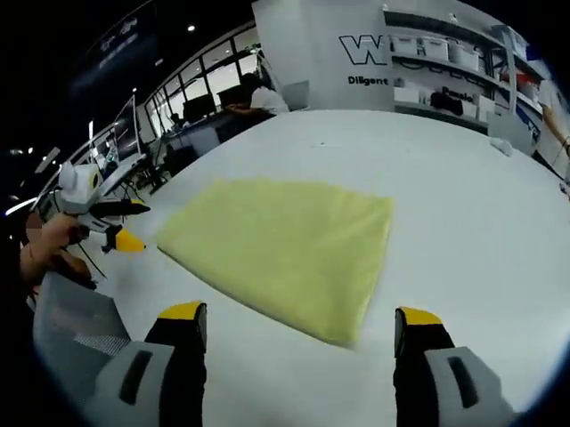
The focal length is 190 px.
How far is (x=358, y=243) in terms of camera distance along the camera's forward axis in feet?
0.693

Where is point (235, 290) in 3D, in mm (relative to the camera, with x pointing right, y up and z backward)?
(-68, -76, -194)

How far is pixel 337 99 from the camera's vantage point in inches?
84.15

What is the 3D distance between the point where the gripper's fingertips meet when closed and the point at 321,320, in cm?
4.6

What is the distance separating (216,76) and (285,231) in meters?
4.385

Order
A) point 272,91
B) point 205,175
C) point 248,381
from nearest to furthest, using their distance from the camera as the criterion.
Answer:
point 248,381 < point 205,175 < point 272,91

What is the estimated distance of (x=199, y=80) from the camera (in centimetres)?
299.0

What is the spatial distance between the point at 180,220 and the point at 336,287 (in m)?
0.318

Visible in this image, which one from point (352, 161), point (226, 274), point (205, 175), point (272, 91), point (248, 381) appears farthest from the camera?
point (272, 91)

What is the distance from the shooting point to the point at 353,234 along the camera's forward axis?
22.2cm

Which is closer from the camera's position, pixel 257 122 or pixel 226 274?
pixel 226 274

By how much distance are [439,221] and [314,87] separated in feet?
8.828

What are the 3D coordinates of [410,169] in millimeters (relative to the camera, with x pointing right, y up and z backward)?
(233, 109, -321)

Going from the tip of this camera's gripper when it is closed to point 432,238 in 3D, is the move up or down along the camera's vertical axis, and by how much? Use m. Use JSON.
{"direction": "up", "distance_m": 0.035}

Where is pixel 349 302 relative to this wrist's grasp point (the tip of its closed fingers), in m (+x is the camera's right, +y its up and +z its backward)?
(0.040, -0.021, -0.036)

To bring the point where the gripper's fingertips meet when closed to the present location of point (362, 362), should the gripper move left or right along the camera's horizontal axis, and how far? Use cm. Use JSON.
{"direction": "right", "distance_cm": 4.5}

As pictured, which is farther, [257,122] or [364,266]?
[257,122]

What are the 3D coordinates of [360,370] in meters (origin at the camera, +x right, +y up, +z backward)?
(0.053, -0.123, -0.113)

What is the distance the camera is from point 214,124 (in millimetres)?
1796

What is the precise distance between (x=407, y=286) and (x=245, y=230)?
8.66 inches

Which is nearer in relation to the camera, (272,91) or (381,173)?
(381,173)

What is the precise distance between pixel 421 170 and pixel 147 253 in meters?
0.571

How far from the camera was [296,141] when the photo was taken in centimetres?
52.7

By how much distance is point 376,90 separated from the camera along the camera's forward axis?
72.35 inches

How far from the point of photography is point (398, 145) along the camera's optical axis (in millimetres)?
418

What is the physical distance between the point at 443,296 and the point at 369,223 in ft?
0.430

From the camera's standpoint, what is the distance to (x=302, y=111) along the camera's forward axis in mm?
974
